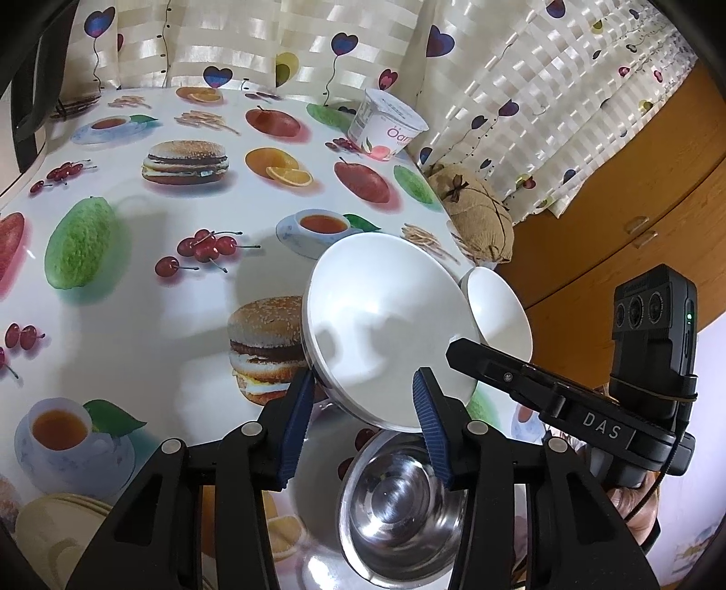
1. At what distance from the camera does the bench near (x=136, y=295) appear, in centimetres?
14.7
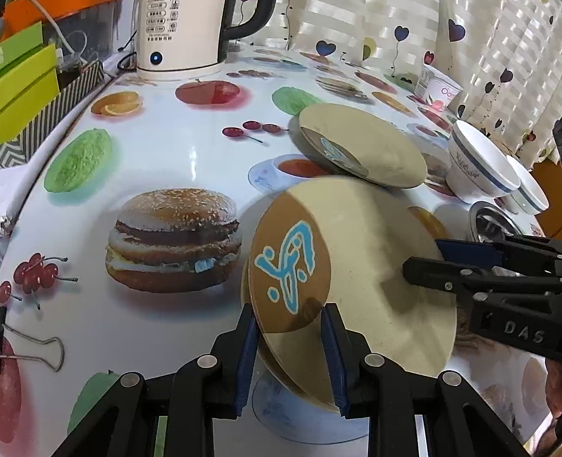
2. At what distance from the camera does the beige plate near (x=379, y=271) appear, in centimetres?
16.0
